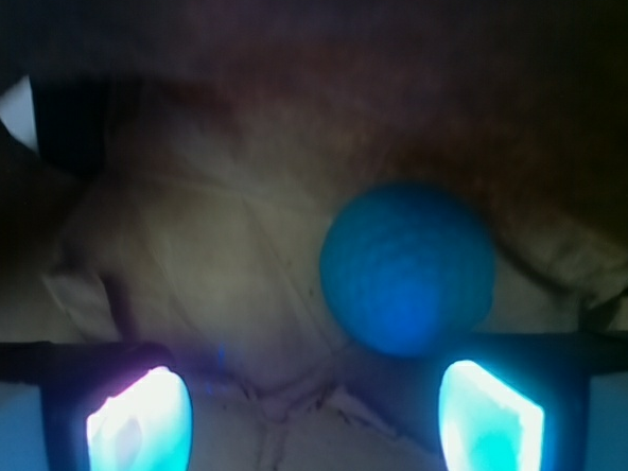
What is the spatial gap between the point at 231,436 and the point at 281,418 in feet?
0.046

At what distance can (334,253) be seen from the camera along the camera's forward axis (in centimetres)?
8.8

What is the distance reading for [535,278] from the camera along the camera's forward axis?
10.4 cm

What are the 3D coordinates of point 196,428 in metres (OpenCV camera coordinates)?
(-0.031, 0.052, 0.090)

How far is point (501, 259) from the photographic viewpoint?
0.343 feet

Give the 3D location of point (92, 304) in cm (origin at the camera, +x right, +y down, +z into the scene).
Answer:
(-6.1, 1.9, 9.2)

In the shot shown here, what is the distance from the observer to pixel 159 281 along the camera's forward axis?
0.323 feet

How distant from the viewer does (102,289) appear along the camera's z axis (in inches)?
3.69

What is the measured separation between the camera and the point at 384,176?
10.5 cm

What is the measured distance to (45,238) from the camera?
93mm

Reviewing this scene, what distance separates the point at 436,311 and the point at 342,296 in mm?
22

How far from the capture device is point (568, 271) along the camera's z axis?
0.334 ft

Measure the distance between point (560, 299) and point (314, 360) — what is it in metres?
0.077

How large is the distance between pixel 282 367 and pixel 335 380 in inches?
0.60

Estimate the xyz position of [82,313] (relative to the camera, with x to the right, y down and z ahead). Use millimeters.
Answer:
(-64, 21, 91)

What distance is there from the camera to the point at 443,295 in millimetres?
80
